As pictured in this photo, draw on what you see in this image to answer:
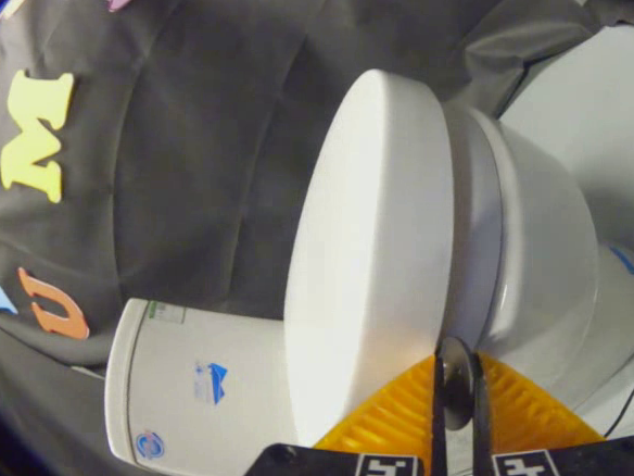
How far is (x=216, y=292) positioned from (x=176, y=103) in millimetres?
684

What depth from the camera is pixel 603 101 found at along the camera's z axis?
0.50m

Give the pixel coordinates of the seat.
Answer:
(473, 226)

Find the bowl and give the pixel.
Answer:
(545, 260)

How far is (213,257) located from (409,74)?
2.789 ft

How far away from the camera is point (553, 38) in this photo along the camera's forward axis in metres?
0.62

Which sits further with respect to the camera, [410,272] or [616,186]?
[616,186]

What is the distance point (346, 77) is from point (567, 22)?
63.7 cm

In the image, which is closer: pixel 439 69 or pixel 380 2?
pixel 380 2

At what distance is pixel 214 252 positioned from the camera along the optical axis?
1086 mm

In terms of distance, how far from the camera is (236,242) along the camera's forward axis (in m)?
1.09

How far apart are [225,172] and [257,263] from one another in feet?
1.17

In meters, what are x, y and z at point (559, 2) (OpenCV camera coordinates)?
(0.556, -0.740, 0.552)

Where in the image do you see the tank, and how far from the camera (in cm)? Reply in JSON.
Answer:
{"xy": [198, 390], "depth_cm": 45.9}

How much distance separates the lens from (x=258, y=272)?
1.16m

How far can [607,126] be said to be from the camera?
480mm

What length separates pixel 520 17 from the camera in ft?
2.11

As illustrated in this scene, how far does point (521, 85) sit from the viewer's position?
830 millimetres

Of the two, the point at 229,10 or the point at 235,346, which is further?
the point at 229,10

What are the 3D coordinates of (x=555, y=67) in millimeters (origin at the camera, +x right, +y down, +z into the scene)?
(605, -552, 684)
